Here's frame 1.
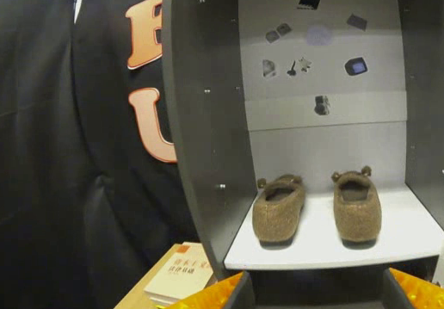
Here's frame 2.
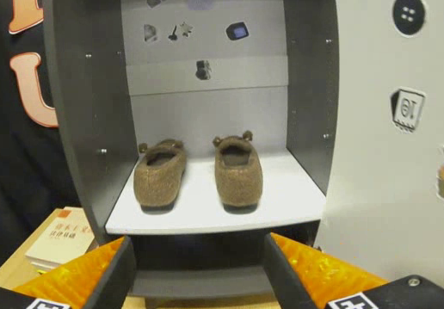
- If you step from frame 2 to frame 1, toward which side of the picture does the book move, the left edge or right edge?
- Right edge.
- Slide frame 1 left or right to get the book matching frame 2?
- Left.
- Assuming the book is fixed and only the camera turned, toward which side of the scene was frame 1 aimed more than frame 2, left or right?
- Left.
